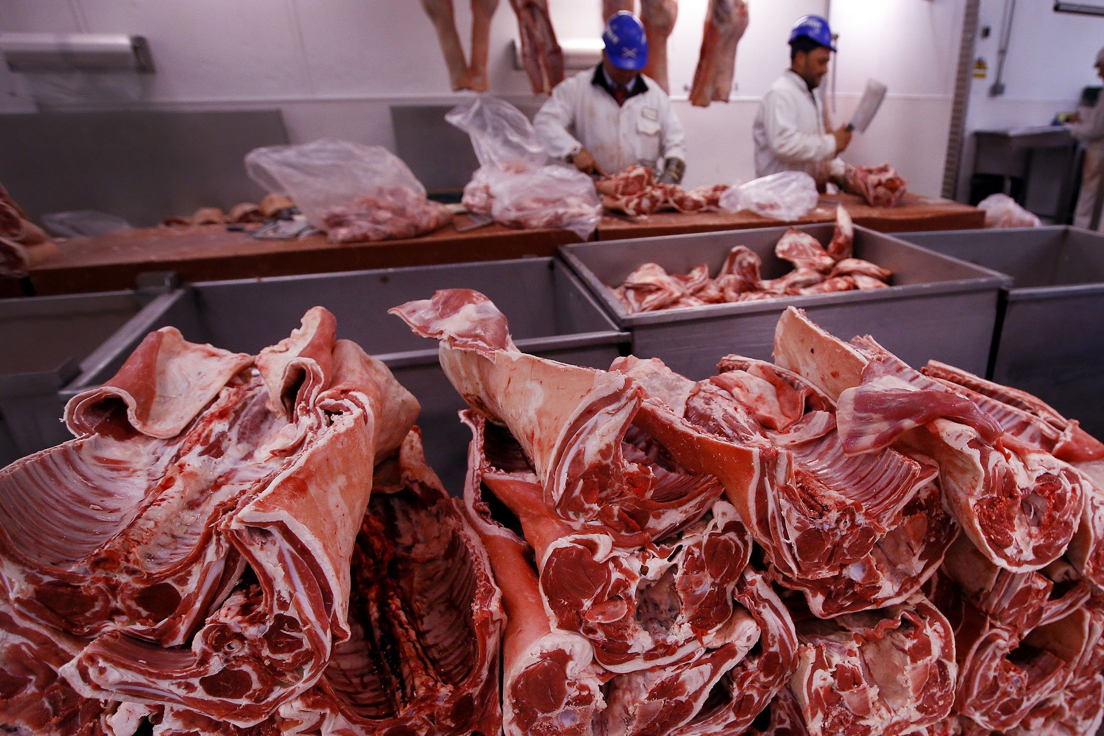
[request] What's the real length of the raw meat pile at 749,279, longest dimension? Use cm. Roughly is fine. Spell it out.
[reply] seventy-five centimetres
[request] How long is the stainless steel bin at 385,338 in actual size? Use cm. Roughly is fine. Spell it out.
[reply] one hundred nineteen centimetres
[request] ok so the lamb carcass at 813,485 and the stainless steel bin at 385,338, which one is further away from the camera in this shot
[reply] the stainless steel bin
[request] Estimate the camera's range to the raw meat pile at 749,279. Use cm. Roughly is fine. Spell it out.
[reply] one hundred ninety-seven centimetres
